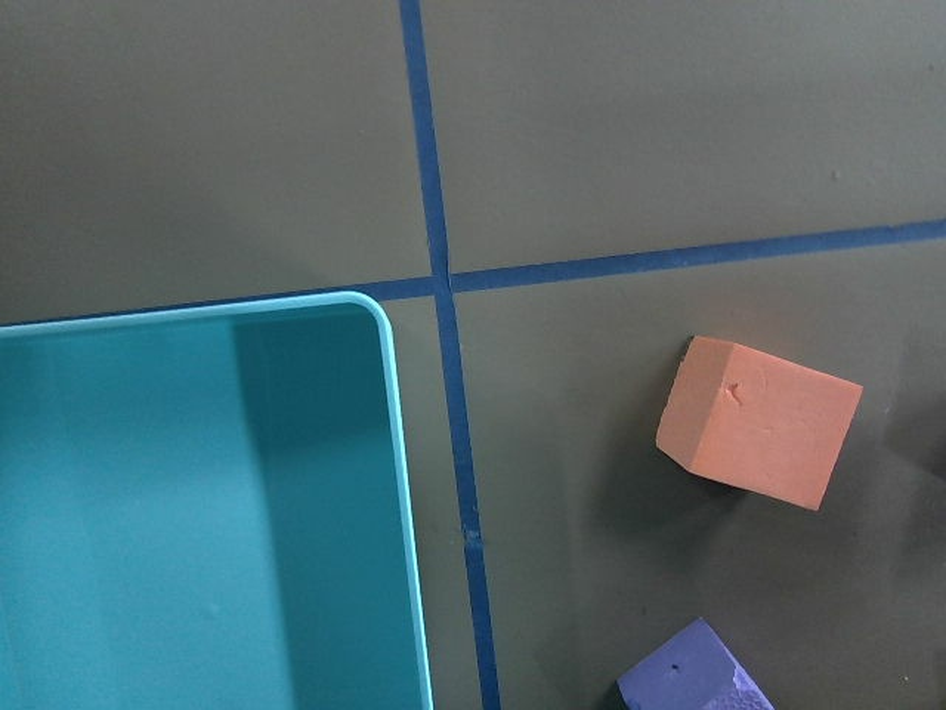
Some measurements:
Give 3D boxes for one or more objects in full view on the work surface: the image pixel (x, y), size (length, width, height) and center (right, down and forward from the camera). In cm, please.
1. orange foam cube: [735, 414]; [6.5, 6.0, 6.0]; [13.2, 2.9, 33.3] cm

